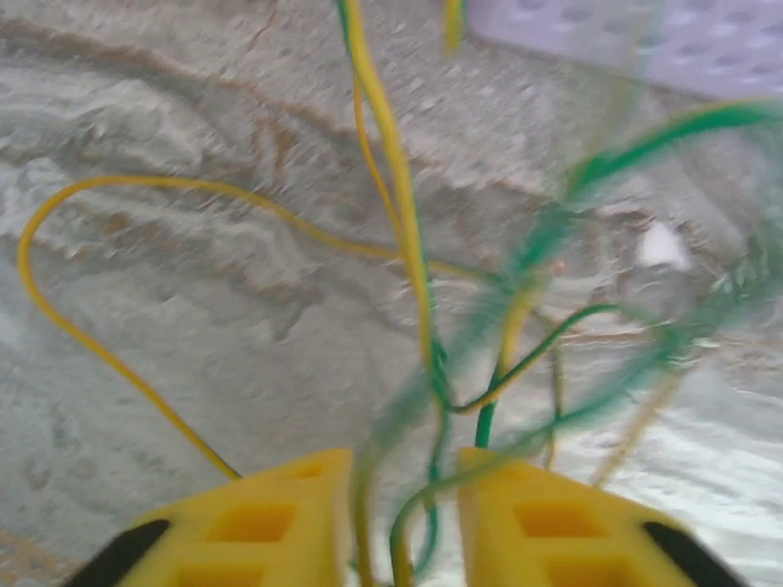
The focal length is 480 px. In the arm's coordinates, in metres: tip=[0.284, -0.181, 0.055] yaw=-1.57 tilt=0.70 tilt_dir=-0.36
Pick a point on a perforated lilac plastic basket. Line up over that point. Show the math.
Perforated lilac plastic basket: pixel (711, 48)
Going straight down, the gripper lands at: (362, 451)
Gap right in the image ≈ 0.105 m
Gap up in the image ≈ 0.123 m
Image right, in the arm's axes = (cos(yaw), sin(yaw)) = (cos(-1.57), sin(-1.57)) = (0.001, -1.000)
Image up, in the arm's axes = (-sin(yaw), cos(yaw)) = (1.000, 0.001)
Move = gap right × image right + gap up × image up = 0.105 × (0.001, -1.000) + 0.123 × (1.000, 0.001) = (0.123, -0.105) m
Goal = tip + move = (0.284, -0.181) + (0.123, -0.105) = (0.407, -0.286) m
Distance to move = √(0.123² + (-0.105)²) = 0.162 m
Lined up already (within 0.02 m)? 0.162 ≥ 0.02, so no
